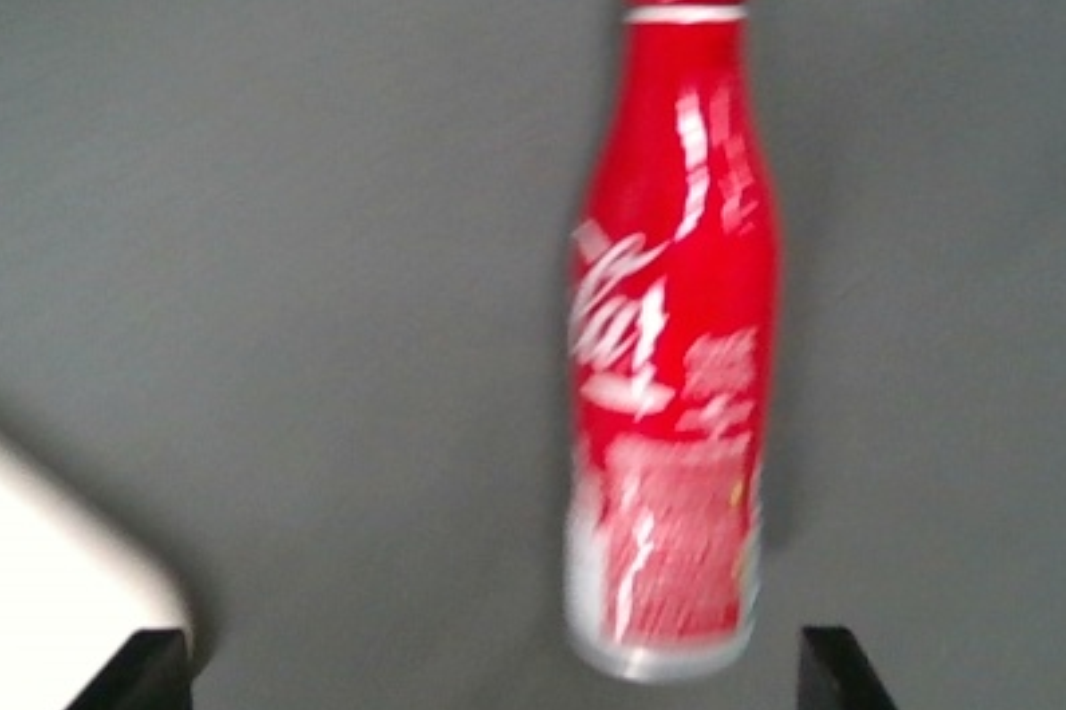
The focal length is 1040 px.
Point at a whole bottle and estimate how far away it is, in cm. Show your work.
Location: (676, 304)
Edges: (571, 295), (777, 307)
Span in the image = sqrt((777 - 571)^2 + (307 - 295)^2) = 206 px
Physical span: about 4.8 cm
Depth = focal length * physical span / span in the image = 1040 * 4.8 / 206 = 24.2 cm
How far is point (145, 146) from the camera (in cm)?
26.8
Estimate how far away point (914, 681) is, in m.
0.314
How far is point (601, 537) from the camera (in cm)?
24.9
